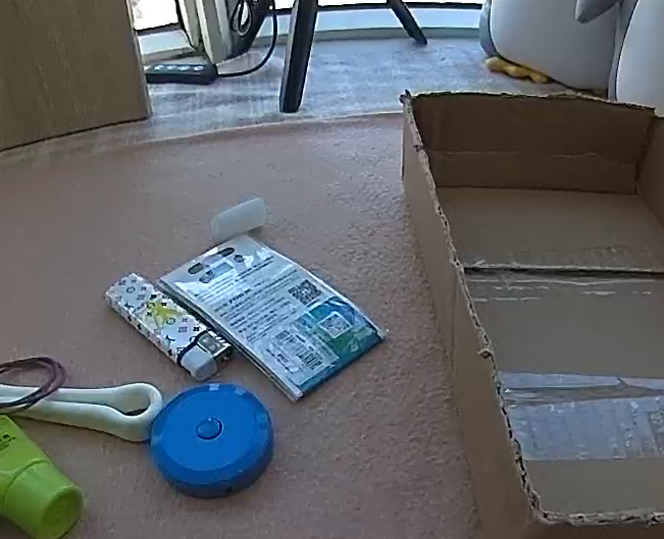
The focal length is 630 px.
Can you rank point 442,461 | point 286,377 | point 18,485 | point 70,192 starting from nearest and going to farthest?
point 18,485, point 442,461, point 286,377, point 70,192

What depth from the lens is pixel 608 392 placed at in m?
0.258

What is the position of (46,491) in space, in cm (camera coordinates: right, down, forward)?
(-10.7, 7.9, 20.6)

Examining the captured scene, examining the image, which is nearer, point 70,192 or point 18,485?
point 18,485

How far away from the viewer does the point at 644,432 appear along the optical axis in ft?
0.794

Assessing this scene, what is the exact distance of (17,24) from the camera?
0.430 meters

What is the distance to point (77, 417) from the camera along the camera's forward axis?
251 mm

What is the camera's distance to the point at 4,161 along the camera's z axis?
18.35 inches

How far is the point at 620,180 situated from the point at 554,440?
209 mm

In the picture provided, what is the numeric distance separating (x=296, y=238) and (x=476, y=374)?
0.163 metres

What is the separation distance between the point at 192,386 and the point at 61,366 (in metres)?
0.068

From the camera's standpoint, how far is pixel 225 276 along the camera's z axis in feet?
1.040

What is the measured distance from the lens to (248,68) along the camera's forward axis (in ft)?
1.777

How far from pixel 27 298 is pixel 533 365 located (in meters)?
0.269

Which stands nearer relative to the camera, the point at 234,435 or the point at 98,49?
the point at 234,435

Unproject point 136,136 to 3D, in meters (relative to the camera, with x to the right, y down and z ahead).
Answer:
(-0.146, -0.110, 0.468)

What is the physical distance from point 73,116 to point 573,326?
402 mm

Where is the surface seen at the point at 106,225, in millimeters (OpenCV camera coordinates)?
(-137, -32, 374)

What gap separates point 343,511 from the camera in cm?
22.3

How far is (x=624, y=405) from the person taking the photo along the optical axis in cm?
25.3

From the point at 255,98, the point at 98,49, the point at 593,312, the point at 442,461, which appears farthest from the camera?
the point at 255,98

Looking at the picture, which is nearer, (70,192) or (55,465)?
(55,465)

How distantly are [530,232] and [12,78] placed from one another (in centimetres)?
40.1
